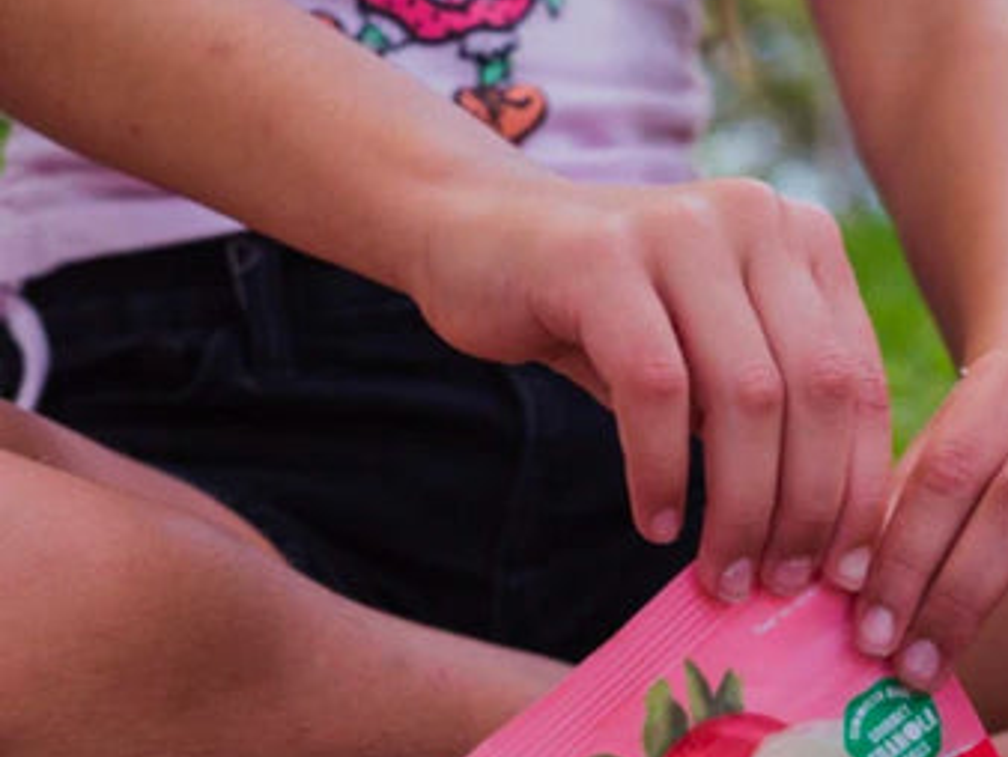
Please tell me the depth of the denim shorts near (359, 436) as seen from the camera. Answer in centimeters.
82.8
